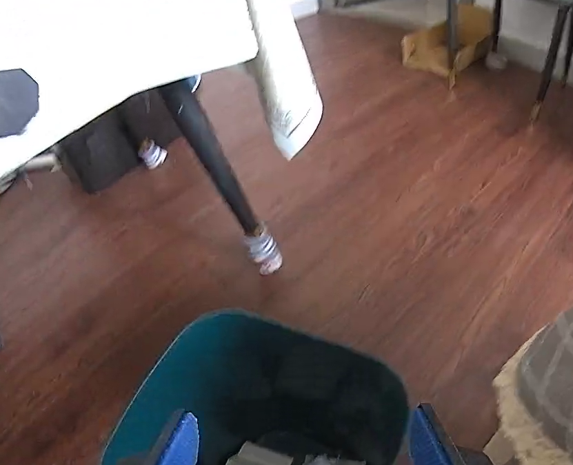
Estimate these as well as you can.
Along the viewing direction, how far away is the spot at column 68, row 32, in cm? 32.8cm
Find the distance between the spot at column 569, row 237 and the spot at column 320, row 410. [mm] 674mm
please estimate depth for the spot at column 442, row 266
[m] 0.754m
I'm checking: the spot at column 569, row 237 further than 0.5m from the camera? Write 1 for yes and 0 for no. 1
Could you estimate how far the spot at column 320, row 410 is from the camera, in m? 0.467m
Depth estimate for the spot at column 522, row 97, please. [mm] 1201mm
